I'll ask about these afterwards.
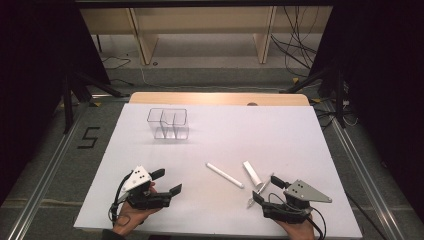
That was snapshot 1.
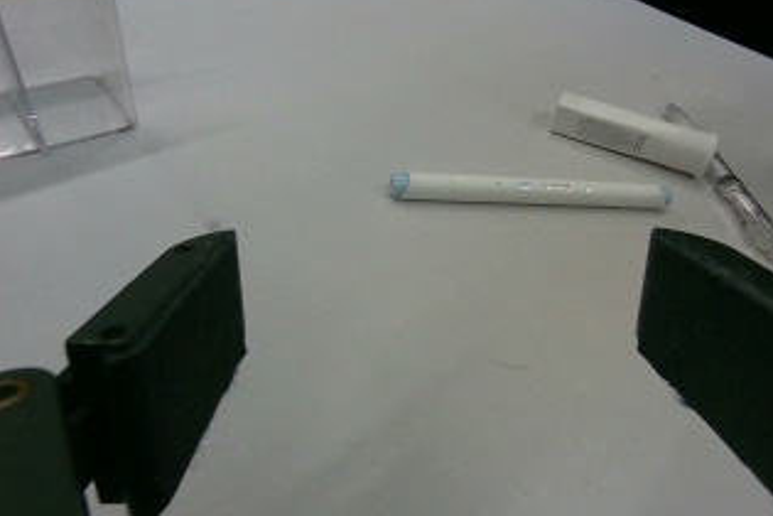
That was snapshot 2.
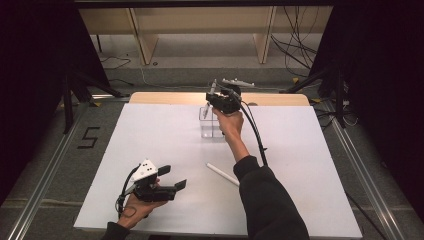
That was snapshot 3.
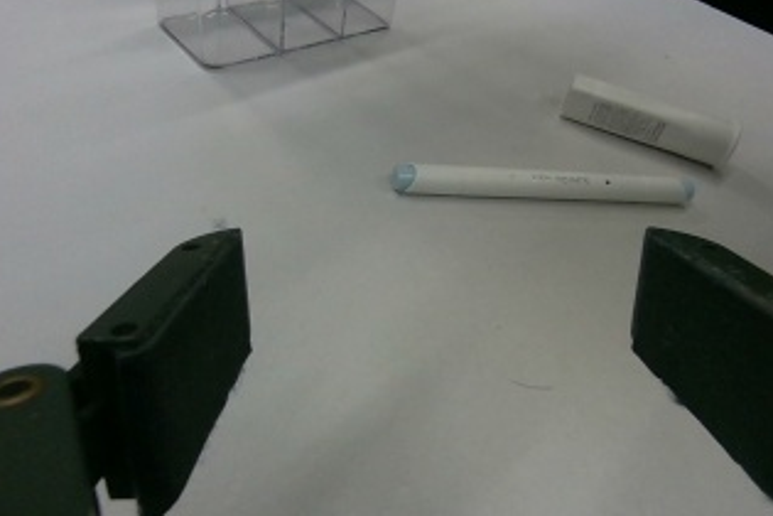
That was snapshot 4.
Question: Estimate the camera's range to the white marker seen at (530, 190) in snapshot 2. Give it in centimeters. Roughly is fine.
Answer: 26

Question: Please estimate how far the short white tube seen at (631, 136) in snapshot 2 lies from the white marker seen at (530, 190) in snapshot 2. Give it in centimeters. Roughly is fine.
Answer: 9

